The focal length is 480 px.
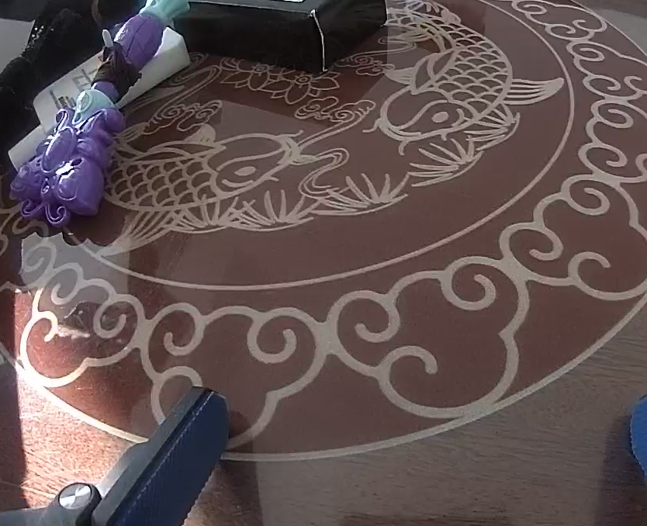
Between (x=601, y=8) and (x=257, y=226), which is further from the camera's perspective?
(x=601, y=8)

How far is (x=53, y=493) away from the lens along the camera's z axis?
116 mm

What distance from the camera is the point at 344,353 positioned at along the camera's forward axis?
12.7 centimetres

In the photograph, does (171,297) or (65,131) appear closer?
(171,297)

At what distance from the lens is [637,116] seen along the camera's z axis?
162 millimetres

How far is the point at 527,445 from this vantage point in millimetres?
103

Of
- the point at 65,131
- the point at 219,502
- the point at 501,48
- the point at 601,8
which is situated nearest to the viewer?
the point at 219,502

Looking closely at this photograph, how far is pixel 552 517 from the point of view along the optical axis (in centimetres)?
9.2

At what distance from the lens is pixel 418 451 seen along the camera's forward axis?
10.9 centimetres

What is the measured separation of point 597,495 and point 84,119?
22.3 centimetres

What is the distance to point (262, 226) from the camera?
159 millimetres

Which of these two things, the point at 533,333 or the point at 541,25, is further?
the point at 541,25

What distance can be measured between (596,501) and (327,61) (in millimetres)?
197

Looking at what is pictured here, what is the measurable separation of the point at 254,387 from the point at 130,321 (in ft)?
0.165

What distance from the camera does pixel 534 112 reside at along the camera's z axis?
0.561 feet

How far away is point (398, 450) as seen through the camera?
110 millimetres

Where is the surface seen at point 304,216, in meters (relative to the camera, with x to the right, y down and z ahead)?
(-0.006, -0.015, 0.158)

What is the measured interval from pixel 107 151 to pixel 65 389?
94 mm

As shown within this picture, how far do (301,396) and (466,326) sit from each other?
1.90 inches

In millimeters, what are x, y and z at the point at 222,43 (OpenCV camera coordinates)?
(-56, -111, 224)

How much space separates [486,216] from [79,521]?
13.8 cm

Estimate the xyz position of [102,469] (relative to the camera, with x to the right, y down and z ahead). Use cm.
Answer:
(-6.7, 5.8, 11.9)

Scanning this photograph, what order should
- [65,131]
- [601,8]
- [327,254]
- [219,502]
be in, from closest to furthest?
[219,502] < [327,254] < [65,131] < [601,8]
